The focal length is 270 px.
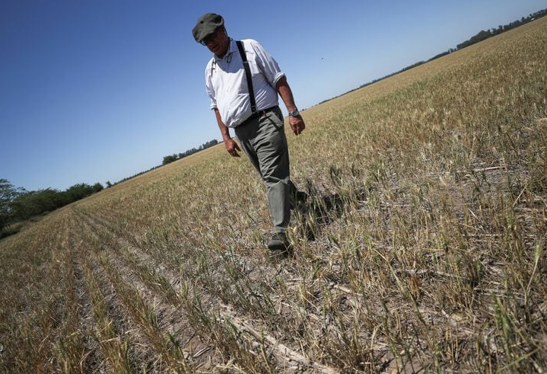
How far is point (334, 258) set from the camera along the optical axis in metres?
2.26

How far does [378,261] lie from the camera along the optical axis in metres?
1.89

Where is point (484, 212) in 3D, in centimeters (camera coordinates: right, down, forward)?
(160, 19, 212)

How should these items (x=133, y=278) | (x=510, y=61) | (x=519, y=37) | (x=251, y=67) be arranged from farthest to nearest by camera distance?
(x=519, y=37) > (x=510, y=61) > (x=133, y=278) > (x=251, y=67)

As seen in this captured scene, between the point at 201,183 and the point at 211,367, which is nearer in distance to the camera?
the point at 211,367

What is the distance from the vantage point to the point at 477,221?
81.4 inches

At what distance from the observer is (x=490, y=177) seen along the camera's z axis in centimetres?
278

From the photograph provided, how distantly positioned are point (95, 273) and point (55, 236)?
402 inches

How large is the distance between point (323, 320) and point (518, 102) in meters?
5.19

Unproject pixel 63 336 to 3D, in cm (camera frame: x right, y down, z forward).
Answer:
(-203, 143, 255)

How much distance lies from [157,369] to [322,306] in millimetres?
1175

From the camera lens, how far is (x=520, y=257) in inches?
55.6

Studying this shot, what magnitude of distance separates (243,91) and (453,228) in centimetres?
234

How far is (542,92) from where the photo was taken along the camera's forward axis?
181 inches

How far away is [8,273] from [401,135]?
10625 millimetres

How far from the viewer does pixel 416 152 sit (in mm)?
4294

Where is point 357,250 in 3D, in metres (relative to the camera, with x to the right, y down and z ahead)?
(0.62, 0.47, 2.04)

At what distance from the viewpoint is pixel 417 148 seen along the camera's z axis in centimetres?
444

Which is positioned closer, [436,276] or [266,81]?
[436,276]

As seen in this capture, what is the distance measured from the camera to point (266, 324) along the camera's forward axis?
1821 millimetres

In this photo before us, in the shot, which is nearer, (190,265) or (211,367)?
(211,367)

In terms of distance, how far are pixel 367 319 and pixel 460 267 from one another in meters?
0.66

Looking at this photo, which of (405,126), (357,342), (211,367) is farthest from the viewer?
(405,126)
